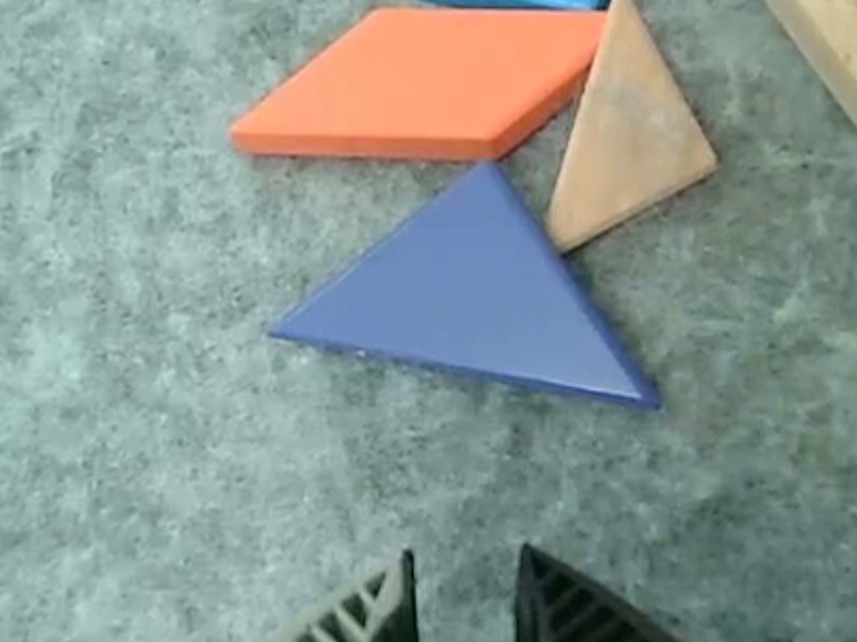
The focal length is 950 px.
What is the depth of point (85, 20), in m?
0.195
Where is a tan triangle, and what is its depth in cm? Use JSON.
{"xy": [632, 127], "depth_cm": 15.8}
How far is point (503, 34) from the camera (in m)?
0.169
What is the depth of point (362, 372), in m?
0.166
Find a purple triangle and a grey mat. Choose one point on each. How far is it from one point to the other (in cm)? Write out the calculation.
Purple triangle: at (463, 296), depth: about 15.5 cm
Grey mat: at (53, 457), depth: about 17.2 cm
Difference in the image plane: about 7.9 cm
Depth difference = 17.2 - 15.5 = 1.7 cm
Distance = sqrt(difference in the image plane^2 + depth difference^2) = sqrt(7.9^2 + 1.7^2) = 8.1 cm
